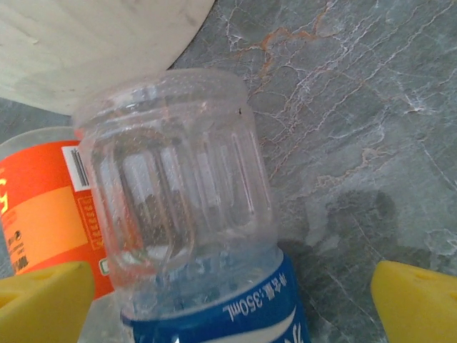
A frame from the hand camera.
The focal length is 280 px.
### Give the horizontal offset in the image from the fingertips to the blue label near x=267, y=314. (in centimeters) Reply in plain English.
Centering the tool tip on the blue label near x=267, y=314 calls for a sideways translation of 1.1 cm to the right.

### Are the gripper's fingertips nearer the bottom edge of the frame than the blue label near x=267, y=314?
No.

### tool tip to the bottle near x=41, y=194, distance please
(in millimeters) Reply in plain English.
Measured at the fingertips, my distance to the bottle near x=41, y=194 is 93 mm.

